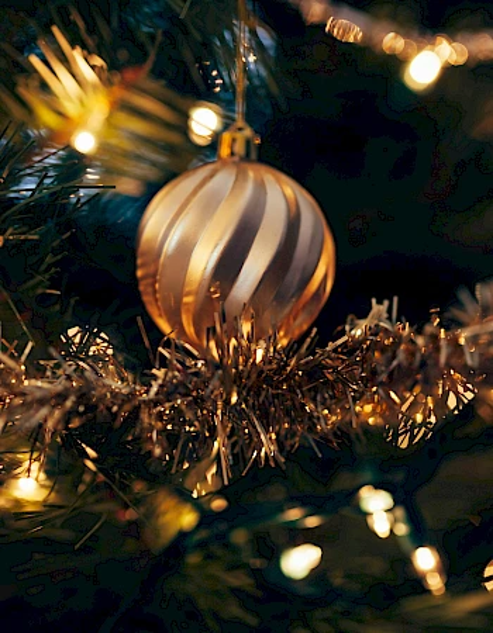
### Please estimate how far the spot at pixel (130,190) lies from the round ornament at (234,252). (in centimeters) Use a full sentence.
The vector from the spot at pixel (130,190) to the round ornament at (234,252) has a length of 12.1 cm.

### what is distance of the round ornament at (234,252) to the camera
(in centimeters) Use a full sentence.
The round ornament at (234,252) appears at a camera distance of 26.8 cm.

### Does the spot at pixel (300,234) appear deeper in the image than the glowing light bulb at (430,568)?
nope

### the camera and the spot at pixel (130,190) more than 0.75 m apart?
nope

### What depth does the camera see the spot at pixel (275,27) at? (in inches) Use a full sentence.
The spot at pixel (275,27) sits 15.2 in from the camera.

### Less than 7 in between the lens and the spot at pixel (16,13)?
nope

